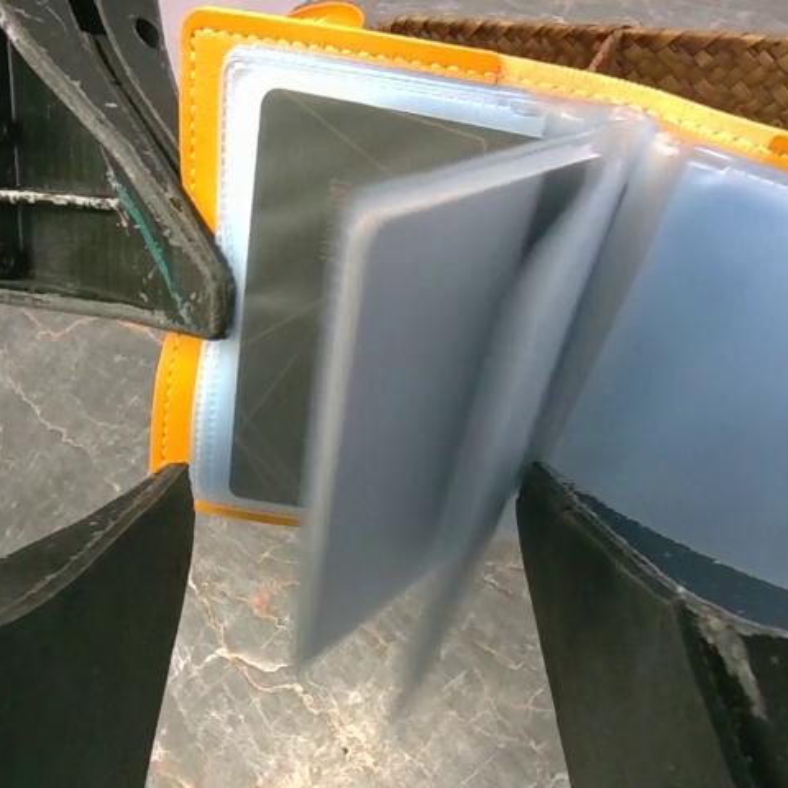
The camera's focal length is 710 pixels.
Distance from the fingertips to the woven tray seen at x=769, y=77: 32.5cm.
